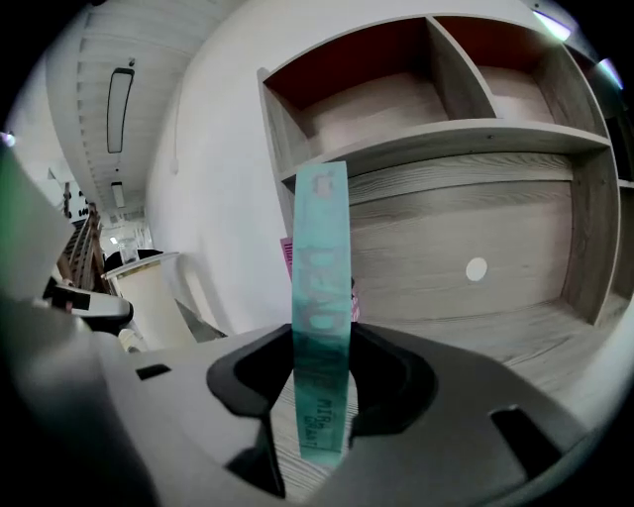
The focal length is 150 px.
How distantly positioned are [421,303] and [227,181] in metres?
0.701

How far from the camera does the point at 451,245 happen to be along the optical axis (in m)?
0.232

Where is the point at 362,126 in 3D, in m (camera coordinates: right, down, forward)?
(0.084, -0.256, 0.245)

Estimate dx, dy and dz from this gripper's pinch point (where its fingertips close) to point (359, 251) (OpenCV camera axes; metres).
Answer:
(0.091, -0.056, 0.215)

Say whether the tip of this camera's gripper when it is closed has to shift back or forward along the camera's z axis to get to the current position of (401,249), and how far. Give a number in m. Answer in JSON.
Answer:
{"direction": "forward", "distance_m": 0.173}

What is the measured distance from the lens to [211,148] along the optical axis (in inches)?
18.92

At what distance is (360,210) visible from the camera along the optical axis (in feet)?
0.970

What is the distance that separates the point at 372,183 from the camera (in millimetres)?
261

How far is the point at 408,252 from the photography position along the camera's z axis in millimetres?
274

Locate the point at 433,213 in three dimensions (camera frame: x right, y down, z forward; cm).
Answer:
(20.7, -7.2, 23.4)

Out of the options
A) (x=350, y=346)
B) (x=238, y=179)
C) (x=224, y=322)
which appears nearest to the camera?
(x=350, y=346)

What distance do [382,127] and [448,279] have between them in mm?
330

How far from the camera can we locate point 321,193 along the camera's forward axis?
0.094 m

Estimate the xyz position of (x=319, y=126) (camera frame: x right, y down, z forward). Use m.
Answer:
(-0.002, -0.286, 0.281)

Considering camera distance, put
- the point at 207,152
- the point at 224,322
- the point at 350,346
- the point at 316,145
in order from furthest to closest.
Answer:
the point at 224,322 > the point at 207,152 > the point at 316,145 > the point at 350,346

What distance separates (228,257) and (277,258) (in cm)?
30.3

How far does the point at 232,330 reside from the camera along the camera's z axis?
2.693 ft

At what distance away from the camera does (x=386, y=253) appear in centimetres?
29.5

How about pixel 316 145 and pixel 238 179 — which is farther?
pixel 238 179

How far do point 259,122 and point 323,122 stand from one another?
227mm

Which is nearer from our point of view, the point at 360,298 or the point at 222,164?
the point at 360,298

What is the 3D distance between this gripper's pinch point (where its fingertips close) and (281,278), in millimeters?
369

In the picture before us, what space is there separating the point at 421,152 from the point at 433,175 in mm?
63

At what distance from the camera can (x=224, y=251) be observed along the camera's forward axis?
0.587m

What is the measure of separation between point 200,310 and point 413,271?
63.33 inches

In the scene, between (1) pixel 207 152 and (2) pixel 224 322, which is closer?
(1) pixel 207 152

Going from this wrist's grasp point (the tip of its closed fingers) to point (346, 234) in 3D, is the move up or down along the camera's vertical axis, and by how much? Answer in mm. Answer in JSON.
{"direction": "up", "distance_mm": 64}
